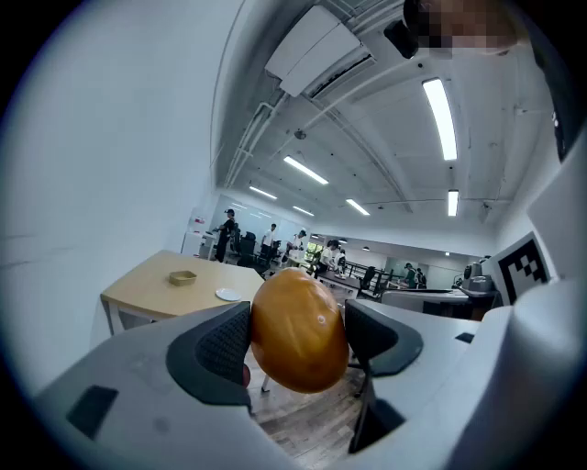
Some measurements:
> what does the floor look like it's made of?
it looks like wood or wood-look planks.
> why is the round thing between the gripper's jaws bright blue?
it isn't blue, it's an orange-brown colour.
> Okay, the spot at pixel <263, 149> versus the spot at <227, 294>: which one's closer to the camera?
the spot at <227, 294>
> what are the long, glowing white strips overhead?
they're ceiling lights.
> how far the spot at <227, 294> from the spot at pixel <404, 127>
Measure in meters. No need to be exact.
~3.0 metres
